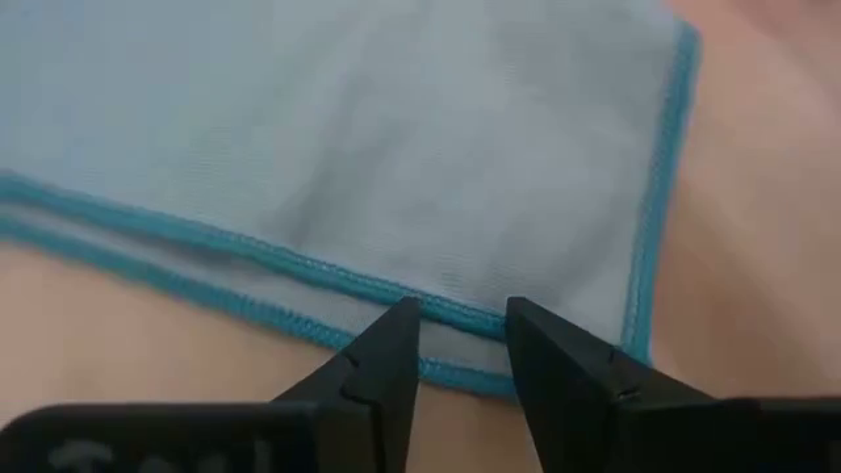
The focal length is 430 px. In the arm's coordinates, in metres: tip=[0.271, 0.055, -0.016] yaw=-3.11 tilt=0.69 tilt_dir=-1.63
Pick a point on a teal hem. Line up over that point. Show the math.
Teal hem: at (330, 279)
Where the gripper would land: (461, 313)
Error right in the image ≈ -0.035 m
Error up in the image ≈ 0.008 m
Image right, in the arm's axes = (cos(yaw), sin(yaw)) = (cos(-3.11), sin(-3.11)) = (-1.000, -0.032)
Image up, in the arm's axes = (-sin(yaw), cos(yaw)) = (0.032, -1.000)
Move = error right × image right + error up × image up = -0.035 × (-1.000, -0.032) + 0.008 × (0.032, -1.000) = (0.035, -0.007) m
New position = tip + move = (0.271, 0.055) + (0.035, -0.007) = (0.306, 0.048) m
Distance to move = √(0.035² + (-0.007)²) = 0.036 m
Lined up before the move (within 0.02 m)? 0.036 ≥ 0.02, so no
